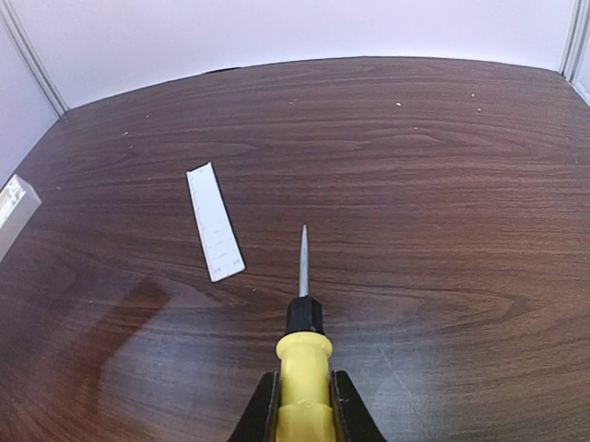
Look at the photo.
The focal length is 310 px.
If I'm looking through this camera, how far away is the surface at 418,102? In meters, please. 0.358m
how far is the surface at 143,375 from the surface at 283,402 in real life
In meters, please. 0.186m
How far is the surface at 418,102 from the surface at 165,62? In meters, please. 0.486m
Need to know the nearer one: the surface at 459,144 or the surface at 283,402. the surface at 283,402
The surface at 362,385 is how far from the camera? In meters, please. 0.178m
